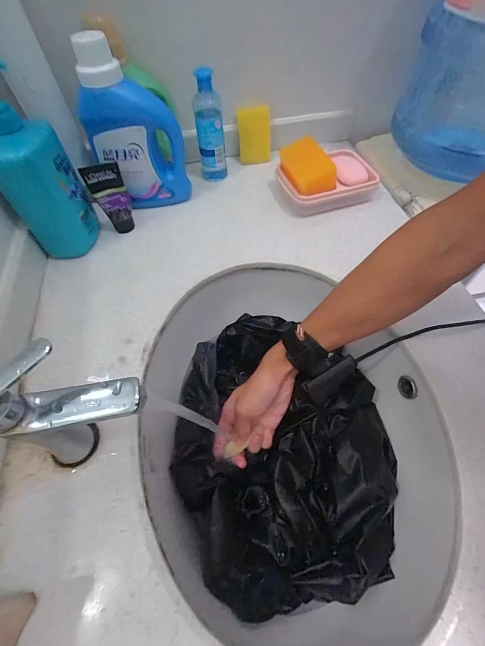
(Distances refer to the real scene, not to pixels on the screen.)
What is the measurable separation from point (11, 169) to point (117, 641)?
0.489 meters

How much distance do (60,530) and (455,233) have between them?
1.449 feet

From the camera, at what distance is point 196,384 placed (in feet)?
1.580

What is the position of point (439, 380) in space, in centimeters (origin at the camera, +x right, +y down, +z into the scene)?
(22.7, 6.6, 35.0)

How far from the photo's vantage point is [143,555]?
0.885 ft

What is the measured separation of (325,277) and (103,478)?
0.376m

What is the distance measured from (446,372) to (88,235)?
53.5cm

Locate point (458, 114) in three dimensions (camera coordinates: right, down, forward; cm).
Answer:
(31.9, -30.8, 45.0)

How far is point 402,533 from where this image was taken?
34.9 centimetres

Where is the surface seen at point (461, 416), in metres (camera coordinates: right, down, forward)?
(0.237, 0.101, 0.330)

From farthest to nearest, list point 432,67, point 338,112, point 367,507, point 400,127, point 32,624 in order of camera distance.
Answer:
1. point 338,112
2. point 400,127
3. point 432,67
4. point 367,507
5. point 32,624

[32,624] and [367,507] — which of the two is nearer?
[32,624]

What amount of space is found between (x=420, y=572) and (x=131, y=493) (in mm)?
310

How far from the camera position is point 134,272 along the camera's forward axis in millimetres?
467

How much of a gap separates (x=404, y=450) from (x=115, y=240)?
53.0 cm

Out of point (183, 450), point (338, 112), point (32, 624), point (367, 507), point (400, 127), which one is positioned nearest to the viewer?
point (32, 624)

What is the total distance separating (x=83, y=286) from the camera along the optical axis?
0.451 m

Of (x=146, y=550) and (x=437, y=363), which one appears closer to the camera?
(x=146, y=550)

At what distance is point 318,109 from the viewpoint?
0.613m

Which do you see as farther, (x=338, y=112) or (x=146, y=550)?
(x=338, y=112)

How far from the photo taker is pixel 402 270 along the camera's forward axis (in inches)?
11.35

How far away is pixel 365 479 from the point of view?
1.179 ft

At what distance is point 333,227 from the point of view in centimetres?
50.0
